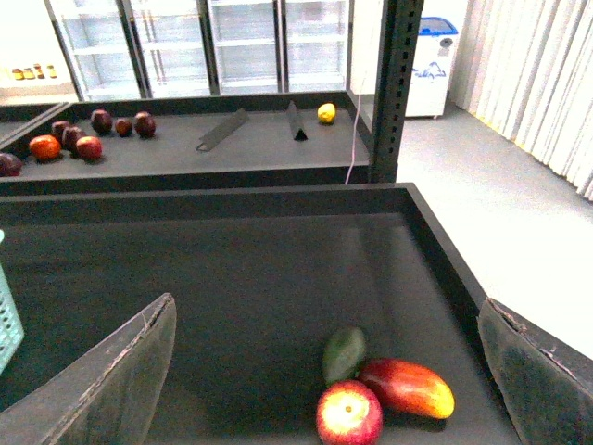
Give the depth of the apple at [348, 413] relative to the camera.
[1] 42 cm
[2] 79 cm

1

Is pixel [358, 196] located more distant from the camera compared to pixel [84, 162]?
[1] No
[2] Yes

1

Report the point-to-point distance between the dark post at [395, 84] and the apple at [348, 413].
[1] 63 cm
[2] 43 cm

1

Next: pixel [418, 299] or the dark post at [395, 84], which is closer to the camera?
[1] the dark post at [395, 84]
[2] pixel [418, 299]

2

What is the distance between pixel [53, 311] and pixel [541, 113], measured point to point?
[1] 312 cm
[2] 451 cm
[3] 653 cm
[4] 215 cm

1

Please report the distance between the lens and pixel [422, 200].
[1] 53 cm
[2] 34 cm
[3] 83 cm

3

